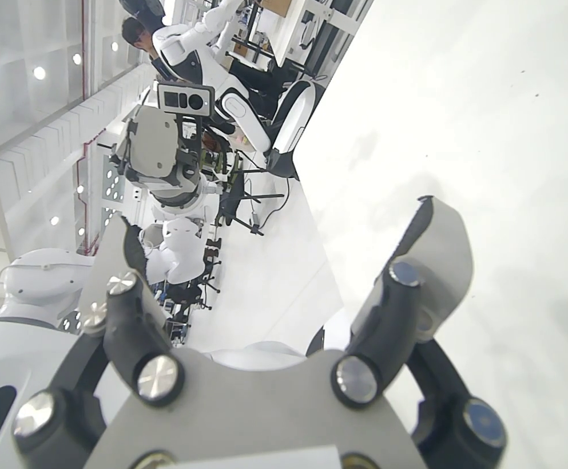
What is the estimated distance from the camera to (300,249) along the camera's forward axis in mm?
1916

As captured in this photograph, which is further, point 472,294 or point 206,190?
point 206,190

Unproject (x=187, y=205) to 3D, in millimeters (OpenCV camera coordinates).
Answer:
(-132, -43, 345)

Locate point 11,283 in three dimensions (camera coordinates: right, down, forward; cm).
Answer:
(-44.3, 7.6, 42.3)

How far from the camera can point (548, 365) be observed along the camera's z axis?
0.561 ft

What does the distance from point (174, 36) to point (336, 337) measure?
1473 millimetres

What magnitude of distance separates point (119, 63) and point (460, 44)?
6.548 metres

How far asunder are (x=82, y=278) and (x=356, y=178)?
52.8cm

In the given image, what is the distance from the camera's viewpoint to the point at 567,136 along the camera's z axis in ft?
0.550

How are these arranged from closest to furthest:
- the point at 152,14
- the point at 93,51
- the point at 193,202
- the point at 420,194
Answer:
the point at 420,194 < the point at 193,202 < the point at 152,14 < the point at 93,51

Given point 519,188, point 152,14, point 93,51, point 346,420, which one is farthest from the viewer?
point 93,51

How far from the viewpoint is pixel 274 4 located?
1.185 m

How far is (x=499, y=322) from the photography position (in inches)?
7.76

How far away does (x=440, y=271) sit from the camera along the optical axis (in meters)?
0.083

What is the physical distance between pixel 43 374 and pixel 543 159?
22.09 inches

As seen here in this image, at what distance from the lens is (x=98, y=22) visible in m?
3.819

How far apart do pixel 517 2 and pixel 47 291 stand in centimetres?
71.6

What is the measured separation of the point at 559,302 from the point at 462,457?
165mm

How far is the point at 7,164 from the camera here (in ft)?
10.897

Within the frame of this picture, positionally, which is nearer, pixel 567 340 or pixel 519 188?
pixel 567 340

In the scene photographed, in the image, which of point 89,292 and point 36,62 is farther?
point 36,62

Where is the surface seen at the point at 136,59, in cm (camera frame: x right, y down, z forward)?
(-308.8, -365.9, 475.6)

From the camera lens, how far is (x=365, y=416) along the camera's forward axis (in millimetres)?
59
